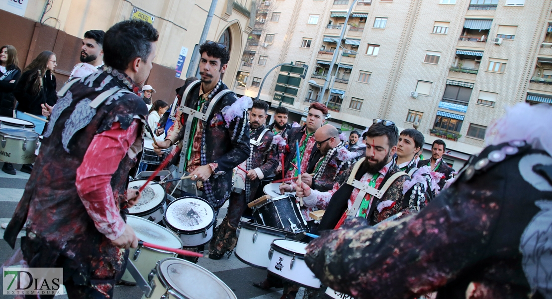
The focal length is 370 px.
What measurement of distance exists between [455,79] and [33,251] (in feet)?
111

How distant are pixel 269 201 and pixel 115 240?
277 cm

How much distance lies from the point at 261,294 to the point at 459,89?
31.5 metres

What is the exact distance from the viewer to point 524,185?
1026mm

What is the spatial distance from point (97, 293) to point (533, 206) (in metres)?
1.92

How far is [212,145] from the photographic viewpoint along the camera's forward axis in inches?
146

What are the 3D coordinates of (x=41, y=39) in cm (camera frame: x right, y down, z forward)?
(-657, -306, 1040)

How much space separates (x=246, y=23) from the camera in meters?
19.7

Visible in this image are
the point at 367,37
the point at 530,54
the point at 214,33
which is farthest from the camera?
the point at 367,37

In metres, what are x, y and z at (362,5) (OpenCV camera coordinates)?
(8.76, -14.56, 37.75)

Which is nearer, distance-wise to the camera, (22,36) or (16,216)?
(16,216)

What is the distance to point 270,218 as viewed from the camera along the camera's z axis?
176 inches

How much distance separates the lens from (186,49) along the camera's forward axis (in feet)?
50.9

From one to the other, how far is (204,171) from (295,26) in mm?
42259

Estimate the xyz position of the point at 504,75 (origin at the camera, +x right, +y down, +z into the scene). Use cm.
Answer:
(1768, -573, 2884)

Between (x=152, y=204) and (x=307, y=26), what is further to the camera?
(x=307, y=26)

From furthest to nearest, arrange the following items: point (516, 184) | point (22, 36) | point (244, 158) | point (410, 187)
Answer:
point (22, 36) > point (244, 158) > point (410, 187) > point (516, 184)

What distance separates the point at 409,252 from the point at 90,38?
4.55m

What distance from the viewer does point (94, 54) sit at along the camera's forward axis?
176 inches

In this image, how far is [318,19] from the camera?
135 feet

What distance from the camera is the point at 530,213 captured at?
1011 millimetres

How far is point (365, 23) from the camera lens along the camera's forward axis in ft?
122

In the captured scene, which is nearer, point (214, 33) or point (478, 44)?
point (214, 33)
